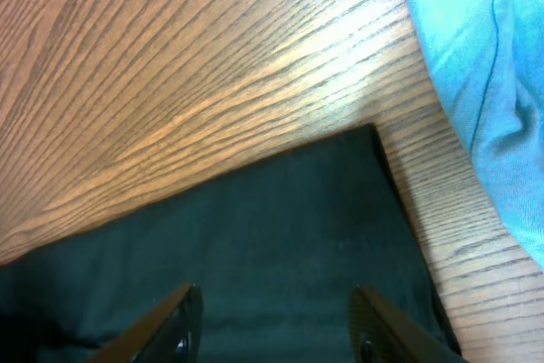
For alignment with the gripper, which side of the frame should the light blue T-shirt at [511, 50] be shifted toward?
left

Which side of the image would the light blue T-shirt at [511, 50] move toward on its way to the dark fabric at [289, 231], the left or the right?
left

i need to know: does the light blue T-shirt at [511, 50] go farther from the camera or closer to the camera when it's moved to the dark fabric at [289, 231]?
farther

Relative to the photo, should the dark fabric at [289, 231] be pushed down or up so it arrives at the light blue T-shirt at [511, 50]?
up

